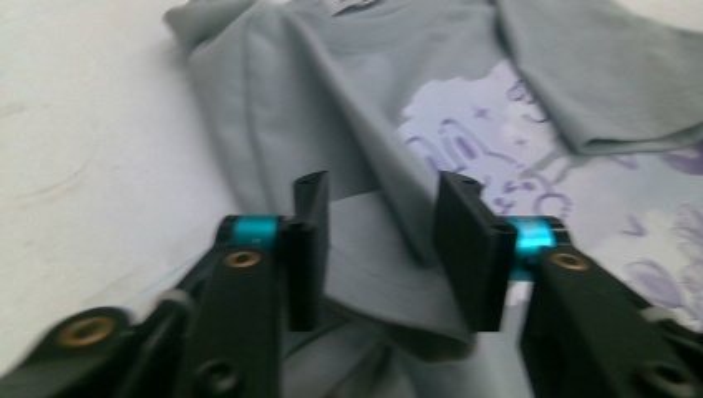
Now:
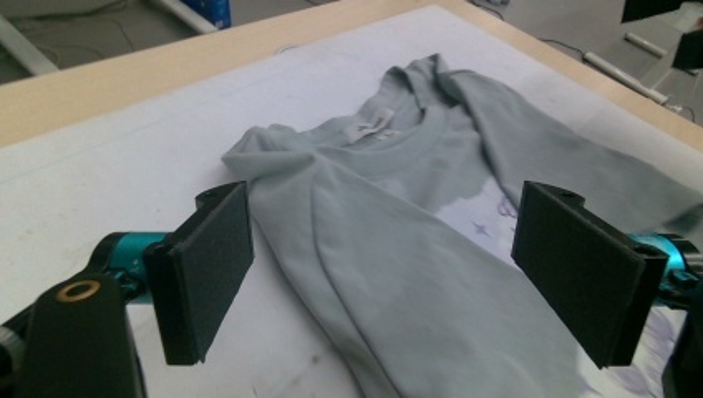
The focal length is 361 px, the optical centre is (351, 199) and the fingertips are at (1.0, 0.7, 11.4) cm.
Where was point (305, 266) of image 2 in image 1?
[233, 130]
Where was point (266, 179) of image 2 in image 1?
[210, 38]
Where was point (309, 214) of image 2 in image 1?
[242, 66]
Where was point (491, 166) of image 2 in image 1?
[506, 46]
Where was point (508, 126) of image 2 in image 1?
[534, 0]
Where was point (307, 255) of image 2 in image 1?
[236, 117]
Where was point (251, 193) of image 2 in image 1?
[191, 54]
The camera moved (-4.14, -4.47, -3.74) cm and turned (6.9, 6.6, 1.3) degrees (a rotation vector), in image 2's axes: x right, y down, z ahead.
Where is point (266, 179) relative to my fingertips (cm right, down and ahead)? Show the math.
Match in image 1: (210, 38)
Lens distortion: small
Without the rotation = (210, 38) rotated by (-6.9, -6.6, -1.3) degrees = (164, 84)
Disparity in x = 164 − 266 = -102 px
Pixels from centre = 164 − 351 = -187 px
Depth = (focal length × move right − pixels from centre × move ahead) / disparity = (361 × (-4.14) − (-187) × (-3.74)) / (-102) = (-1494.54 − 699.38) / (-102) = -2193.92 / (-102) = 21.5 cm
Right of the camera = (x − centre x) × depth / focal length = (266 − 351) × 21.5 / 361 = -5.1 cm
Down from the camera = (y − centre y) × depth / focal length = (179 − 199) × 21.5 / 361 = -1.2 cm
Offset = (right, down, depth) − fingertips = (-5.1, -1.2, 21.5) − (1.0, 0.7, 11.4) = (-6.1, -1.9, 10.1) cm
Is that point where the fingertips would close? no
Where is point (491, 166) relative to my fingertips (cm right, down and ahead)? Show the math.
Match in image 1: (506, 46)
Lens distortion: small
Without the rotation = (506, 46) rotated by (-6.9, -6.6, -1.3) degrees = (451, 97)
Disparity in y = 97 − 166 = -69 px
Pixels from centre = 97 − 199 = -102 px
Depth = (focal length × move down − pixels from centre × move ahead) / disparity = (361 × (-4.47) − (-102) × (-3.74)) / (-69) = (-1613.67 − 381.48) / (-69) = -1995.15 / (-69) = 28.9 cm
Right of the camera = (x − centre x) × depth / focal length = (491 − 351) × 28.9 / 361 = 11.2 cm
Down from the camera = (y − centre y) × depth / focal length = (166 − 199) × 28.9 / 361 = -2.6 cm
Offset = (right, down, depth) − fingertips = (11.2, -2.6, 28.9) − (1.0, 0.7, 11.4) = (10.2, -3.3, 17.5) cm
Is that point where the fingertips would close? no
